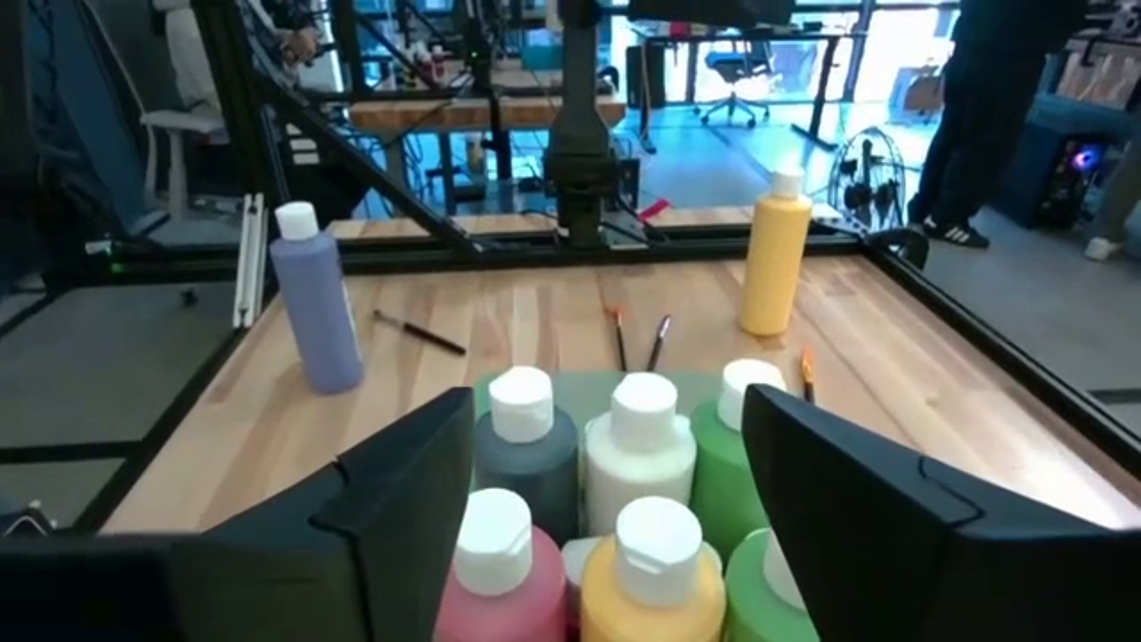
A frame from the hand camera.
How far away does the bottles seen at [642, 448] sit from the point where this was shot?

about 244 millimetres

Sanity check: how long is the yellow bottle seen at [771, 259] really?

about 160 millimetres

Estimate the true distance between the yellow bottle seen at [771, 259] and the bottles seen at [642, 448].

about 353 millimetres

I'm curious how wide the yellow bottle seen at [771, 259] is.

about 48 millimetres

